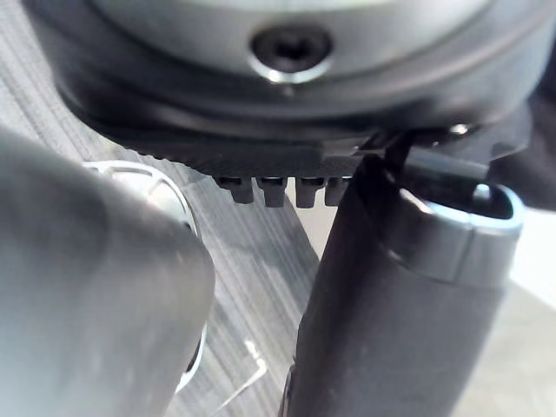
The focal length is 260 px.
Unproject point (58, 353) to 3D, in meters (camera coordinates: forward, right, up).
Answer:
(0.087, -0.079, -0.045)

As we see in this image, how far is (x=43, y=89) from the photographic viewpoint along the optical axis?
43.9 centimetres

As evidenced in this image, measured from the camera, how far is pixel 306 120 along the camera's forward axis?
0.161 feet

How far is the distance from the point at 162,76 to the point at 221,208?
0.527 meters

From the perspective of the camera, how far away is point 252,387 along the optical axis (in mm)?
605

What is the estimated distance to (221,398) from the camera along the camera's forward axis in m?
0.572

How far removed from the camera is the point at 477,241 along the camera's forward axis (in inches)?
1.76

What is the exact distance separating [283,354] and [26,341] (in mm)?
635

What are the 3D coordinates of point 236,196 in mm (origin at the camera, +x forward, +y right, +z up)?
(131, -27, 13)

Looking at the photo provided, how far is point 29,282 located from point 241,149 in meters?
0.084

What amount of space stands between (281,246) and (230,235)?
130 mm

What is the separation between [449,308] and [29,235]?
130 mm

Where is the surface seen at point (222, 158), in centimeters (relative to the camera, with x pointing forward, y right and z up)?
(7.3, -1.9, 1.8)

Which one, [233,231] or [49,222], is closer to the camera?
[49,222]

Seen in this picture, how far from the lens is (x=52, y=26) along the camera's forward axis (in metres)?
0.040

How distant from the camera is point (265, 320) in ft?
2.018

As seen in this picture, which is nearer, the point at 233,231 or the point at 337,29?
the point at 337,29

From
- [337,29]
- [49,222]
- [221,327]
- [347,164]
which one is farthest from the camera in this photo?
[221,327]

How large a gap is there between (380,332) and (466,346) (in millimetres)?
17

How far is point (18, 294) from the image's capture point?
0.079 metres

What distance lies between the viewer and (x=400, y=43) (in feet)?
0.128

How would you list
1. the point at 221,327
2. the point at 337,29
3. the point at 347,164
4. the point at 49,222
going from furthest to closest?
the point at 221,327
the point at 49,222
the point at 347,164
the point at 337,29
